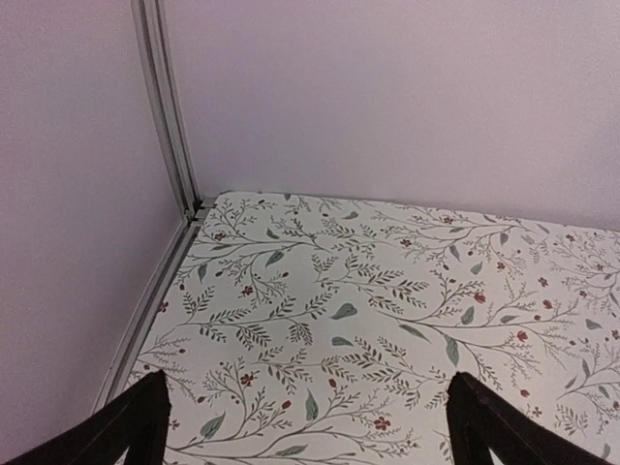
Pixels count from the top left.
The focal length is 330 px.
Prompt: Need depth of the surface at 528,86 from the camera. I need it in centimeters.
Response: 35.5cm

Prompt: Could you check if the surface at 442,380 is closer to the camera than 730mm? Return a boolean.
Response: true

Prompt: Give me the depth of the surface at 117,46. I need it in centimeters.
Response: 31.3cm

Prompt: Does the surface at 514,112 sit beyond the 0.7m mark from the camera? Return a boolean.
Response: false

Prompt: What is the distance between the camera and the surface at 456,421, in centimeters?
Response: 8.4cm

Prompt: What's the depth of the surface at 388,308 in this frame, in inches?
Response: 14.4in

